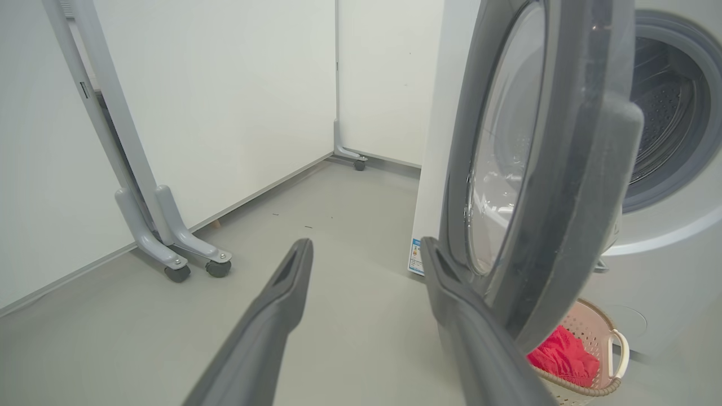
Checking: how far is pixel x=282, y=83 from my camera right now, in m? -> 0.875
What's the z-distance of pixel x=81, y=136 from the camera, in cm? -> 53.2
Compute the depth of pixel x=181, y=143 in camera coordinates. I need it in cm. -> 65.9
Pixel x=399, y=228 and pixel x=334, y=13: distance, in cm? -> 78.8
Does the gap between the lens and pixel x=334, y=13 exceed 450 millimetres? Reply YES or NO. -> YES.
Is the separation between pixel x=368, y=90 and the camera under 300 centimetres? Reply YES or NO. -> YES.
